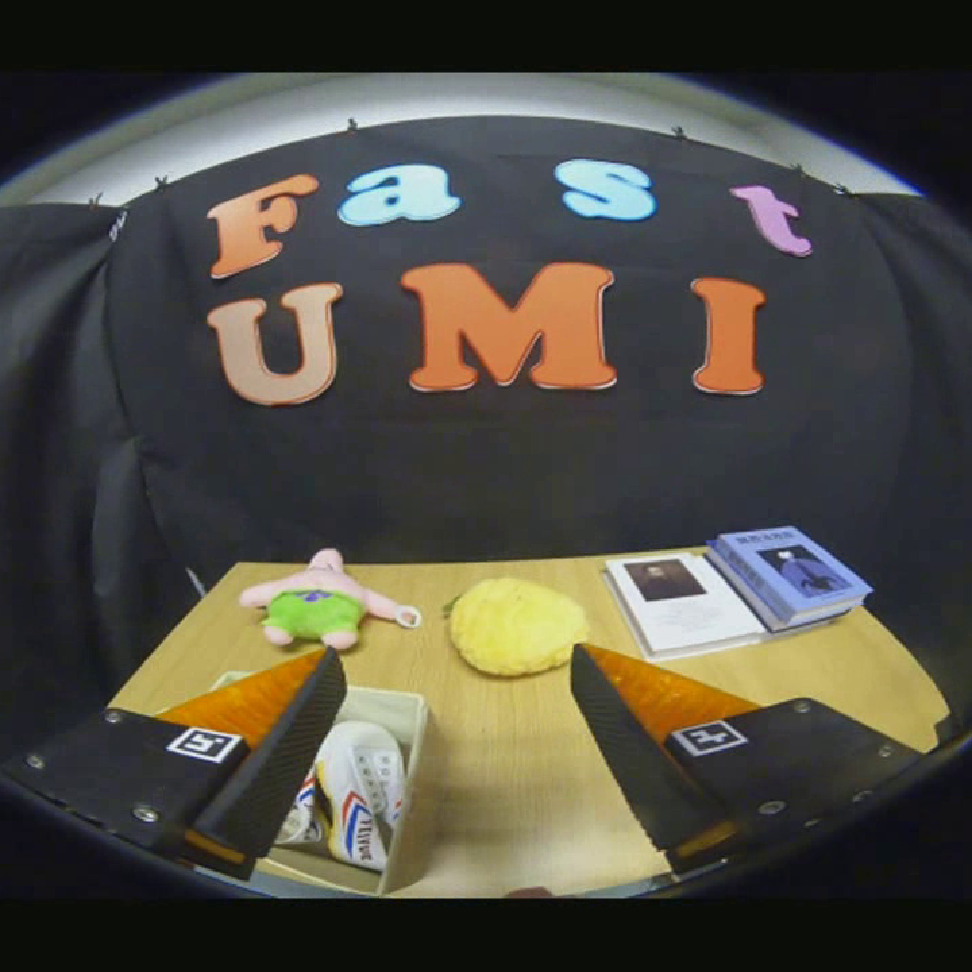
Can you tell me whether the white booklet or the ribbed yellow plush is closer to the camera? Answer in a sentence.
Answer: The ribbed yellow plush is in front.
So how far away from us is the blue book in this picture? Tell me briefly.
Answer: Around 0.517 metres.
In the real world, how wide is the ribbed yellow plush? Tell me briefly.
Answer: The ribbed yellow plush: about 0.168 metres.
